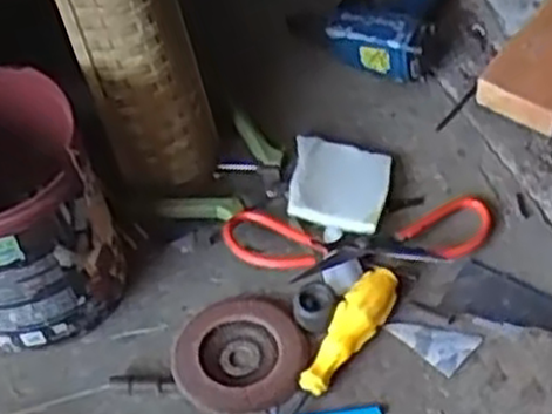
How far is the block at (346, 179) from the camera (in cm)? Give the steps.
Edge pixels: (290, 178), (387, 200)
Physical span across the view ≈ 8.2 cm
Span in the image = √((387 - 290)² + (200 - 178)²) = 99 px
Focal length ≈ 900 px
Distance = focal length × physical span / span in the image = 900 × 8.2 / 99 = 74.5 cm
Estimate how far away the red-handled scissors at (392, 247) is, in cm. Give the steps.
Edge pixels: (221, 240), (496, 224)
Physical span across the view ≈ 21.6 cm
Span in the image = √((496 - 221)² + (240 - 224)²) = 275 px
Distance = focal length × physical span / span in the image = 900 × 21.6 / 275 = 70.7 cm
